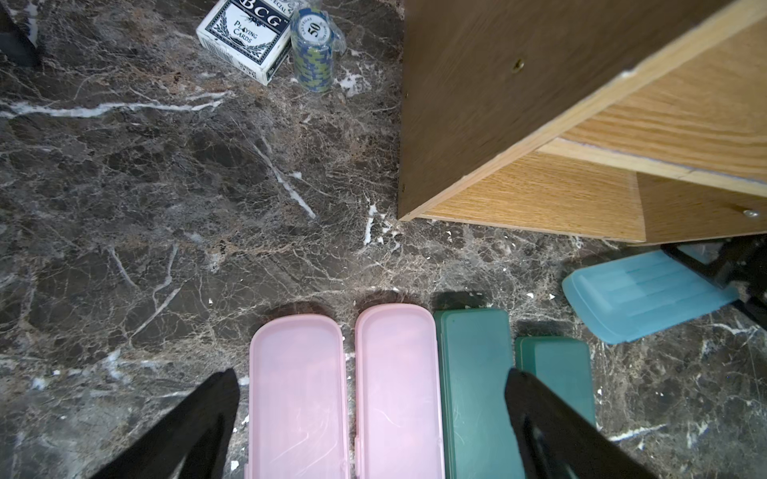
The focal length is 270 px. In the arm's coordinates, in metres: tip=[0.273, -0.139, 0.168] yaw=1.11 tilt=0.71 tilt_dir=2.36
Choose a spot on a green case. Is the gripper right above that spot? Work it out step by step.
Green case: at (472, 331)
Going straight down, the gripper lands at: (333, 330)
Offset right in the image ≈ 0.127 m
Offset up in the image ≈ -0.005 m
Image right, in the arm's axes = (cos(yaw), sin(yaw)) = (cos(1.11), sin(1.11)) = (0.445, 0.896)
Image up, in the arm's axes = (-sin(yaw), cos(yaw)) = (-0.896, 0.445)
Move = offset right * image right + offset up * image up = 0.127 * (0.445, 0.896) + (-0.005) * (-0.896, 0.445) = (0.061, 0.112) m
Goal = tip + move = (0.273, -0.139) + (0.061, 0.112) = (0.334, -0.027) m
Distance to move = sqrt(0.061^2 + 0.112^2) = 0.128 m
Lined up (within 0.02 m)? 0.128 >= 0.02, so no
